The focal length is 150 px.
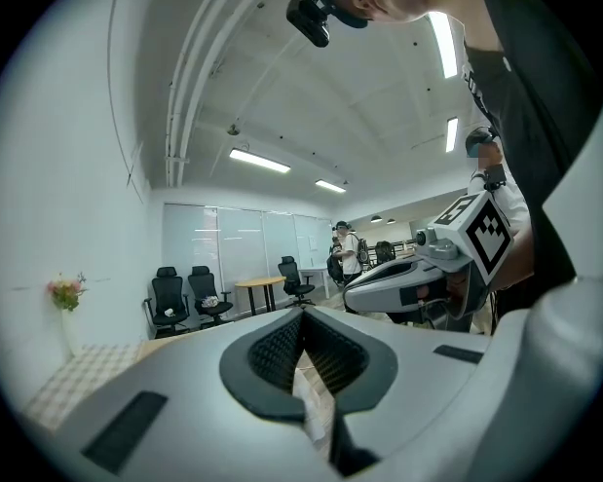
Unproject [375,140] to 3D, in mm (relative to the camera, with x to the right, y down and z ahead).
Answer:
(1862, -2499, 3036)

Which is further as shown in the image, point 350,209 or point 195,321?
point 350,209

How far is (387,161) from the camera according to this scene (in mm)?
3903

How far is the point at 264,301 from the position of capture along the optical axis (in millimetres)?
3115

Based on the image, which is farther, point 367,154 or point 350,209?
point 350,209

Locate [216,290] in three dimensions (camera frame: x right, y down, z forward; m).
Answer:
(-1.642, 0.977, 2.560)

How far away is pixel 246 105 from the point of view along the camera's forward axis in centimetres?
176.5

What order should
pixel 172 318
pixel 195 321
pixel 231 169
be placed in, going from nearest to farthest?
pixel 172 318
pixel 195 321
pixel 231 169

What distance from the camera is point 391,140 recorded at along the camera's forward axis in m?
2.998

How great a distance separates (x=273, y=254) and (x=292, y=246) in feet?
2.189

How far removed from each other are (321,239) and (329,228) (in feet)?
2.314

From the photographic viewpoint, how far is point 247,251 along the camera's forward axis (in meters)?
3.133

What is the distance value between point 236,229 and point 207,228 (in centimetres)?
61.8

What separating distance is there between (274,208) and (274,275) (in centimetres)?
171.5

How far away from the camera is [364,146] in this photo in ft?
10.689

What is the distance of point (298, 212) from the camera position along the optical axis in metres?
4.436

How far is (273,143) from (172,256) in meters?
2.932

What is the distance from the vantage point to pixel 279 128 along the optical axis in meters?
2.510

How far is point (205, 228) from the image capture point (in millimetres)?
2586

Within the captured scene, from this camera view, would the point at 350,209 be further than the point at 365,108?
Yes

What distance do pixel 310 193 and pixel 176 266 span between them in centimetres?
434.5

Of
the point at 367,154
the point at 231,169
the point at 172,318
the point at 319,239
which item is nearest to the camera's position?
the point at 172,318

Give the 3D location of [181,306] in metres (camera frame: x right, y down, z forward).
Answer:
(-1.929, 1.072, 1.882)
